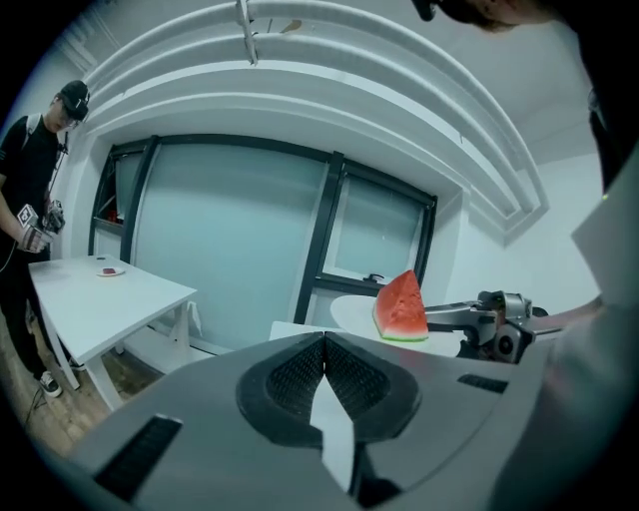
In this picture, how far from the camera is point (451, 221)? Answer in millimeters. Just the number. 896
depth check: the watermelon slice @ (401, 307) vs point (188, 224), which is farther point (188, 224)
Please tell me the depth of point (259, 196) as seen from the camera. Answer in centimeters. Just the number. 95.5
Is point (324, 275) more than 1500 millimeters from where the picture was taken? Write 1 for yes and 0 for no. 0
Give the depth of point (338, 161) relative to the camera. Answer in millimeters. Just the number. 922
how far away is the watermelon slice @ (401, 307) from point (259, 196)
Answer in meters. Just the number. 1.075
